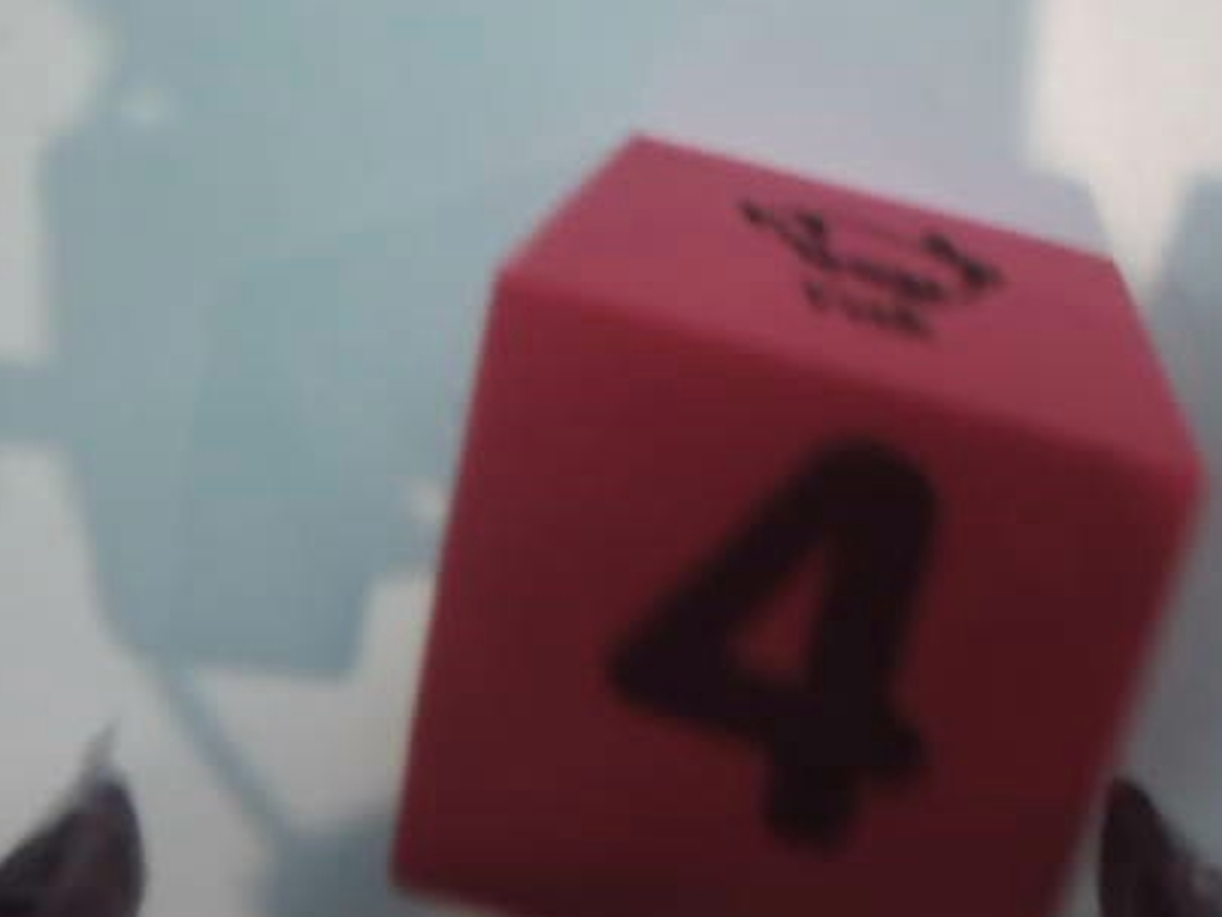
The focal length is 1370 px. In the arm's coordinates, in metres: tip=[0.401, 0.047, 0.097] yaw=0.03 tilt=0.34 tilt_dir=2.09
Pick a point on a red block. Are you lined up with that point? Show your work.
Red block: pixel (830, 485)
Going straight down, the gripper lands at: (650, 730)
Gap right in the image: about 0.013 m
Gap up in the image: about 0.021 m
Image right, in the arm's axes = (cos(yaw), sin(yaw)) = (cos(0.03), sin(0.03)) = (1.000, 0.030)
Image up, in the arm's axes = (-sin(yaw), cos(yaw)) = (-0.030, 1.000)
Move = gap right * image right + gap up * image up = 0.013 * (1.000, 0.030) + 0.021 * (-0.030, 1.000) = (0.012, 0.021) m
Target = tip + move = (0.401, 0.047) + (0.012, 0.021) = (0.413, 0.068) m
Length of the move = sqrt(0.012^2 + 0.021^2) = 0.024 m
Lined up (within 0.02 m)? 0.024 >= 0.02, so no
